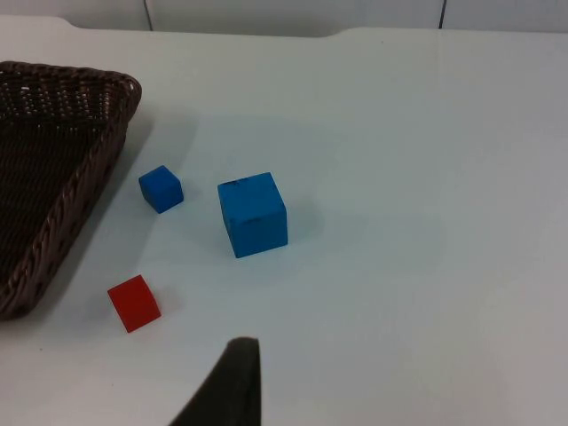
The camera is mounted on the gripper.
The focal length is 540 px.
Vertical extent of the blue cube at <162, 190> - 29 millimetres
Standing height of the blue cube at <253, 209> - 51 millimetres
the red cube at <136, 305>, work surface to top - 28 millimetres
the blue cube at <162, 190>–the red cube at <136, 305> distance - 125 millimetres
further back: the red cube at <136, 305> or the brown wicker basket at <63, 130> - the brown wicker basket
